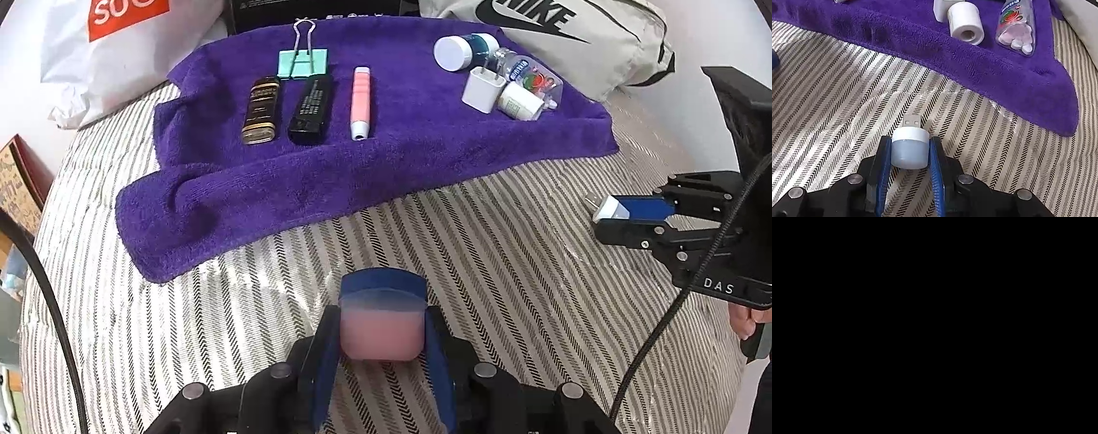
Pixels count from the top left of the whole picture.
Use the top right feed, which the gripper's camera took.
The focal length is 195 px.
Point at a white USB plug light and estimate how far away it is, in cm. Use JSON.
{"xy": [909, 149], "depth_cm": 10.4}
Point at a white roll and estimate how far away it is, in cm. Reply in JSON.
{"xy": [965, 23], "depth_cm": 14.4}
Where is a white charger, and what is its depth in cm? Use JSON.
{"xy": [946, 2], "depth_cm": 16.0}
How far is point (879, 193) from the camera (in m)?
0.073
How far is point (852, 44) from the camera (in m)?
0.174
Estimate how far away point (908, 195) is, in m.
0.111
